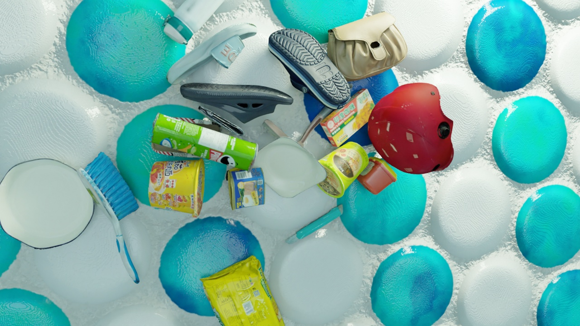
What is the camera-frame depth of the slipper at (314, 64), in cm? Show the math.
Edge pixels: (281, 29), (338, 109)
Real size across the line of sight ≈ 24.3 cm
Size in pixels = √((338 - 281)² + (109 - 29)²) = 98 px
Focal length ≈ 420 px
Distance = focal length · real size / size in pixels = 420 · 24.3 / 98 = 104.1 cm
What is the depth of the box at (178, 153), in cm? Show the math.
Edge pixels: (151, 146), (220, 128)
Real size across the line of sight ≈ 16.9 cm
Size in pixels = √((220 - 151)² + (146 - 128)²) = 71 px
Distance = focal length · real size / size in pixels = 420 · 16.9 / 71 = 100.0 cm
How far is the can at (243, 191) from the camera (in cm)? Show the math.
Edge pixels: (236, 169), (236, 209)
Real size across the line of sight ≈ 9.8 cm
Size in pixels = 209 - 169 = 40 px
Distance = focal length · real size / size in pixels = 420 · 9.8 / 40 = 102.9 cm
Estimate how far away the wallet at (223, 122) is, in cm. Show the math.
Edge pixels: (198, 108), (243, 134)
Real size across the line of sight ≈ 12.5 cm
Size in pixels = √((243 - 198)² + (134 - 108)²) = 52 px
Distance = focal length · real size / size in pixels = 420 · 12.5 / 52 = 101.0 cm
